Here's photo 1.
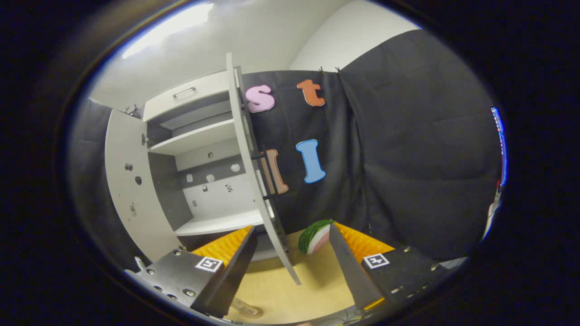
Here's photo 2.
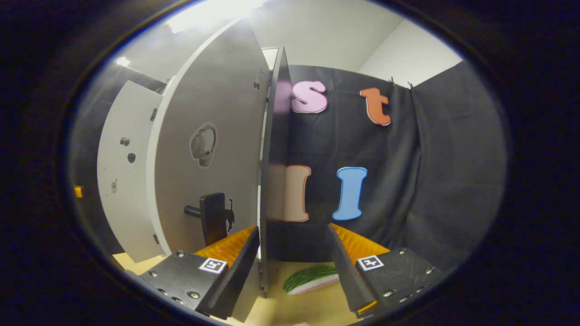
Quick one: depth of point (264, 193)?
31.8 cm
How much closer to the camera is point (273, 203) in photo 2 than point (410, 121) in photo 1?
21.2 cm
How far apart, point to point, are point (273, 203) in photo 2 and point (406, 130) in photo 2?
87.1 cm
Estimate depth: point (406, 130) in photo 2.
64.2 cm
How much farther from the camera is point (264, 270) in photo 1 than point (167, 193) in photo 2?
48.0 cm
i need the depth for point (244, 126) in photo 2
24.5 cm
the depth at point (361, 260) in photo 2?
6.1 cm
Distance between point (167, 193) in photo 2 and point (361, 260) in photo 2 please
16.0 cm
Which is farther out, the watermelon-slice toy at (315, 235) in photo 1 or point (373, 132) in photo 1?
point (373, 132) in photo 1
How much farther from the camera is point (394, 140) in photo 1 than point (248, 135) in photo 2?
49.1 cm
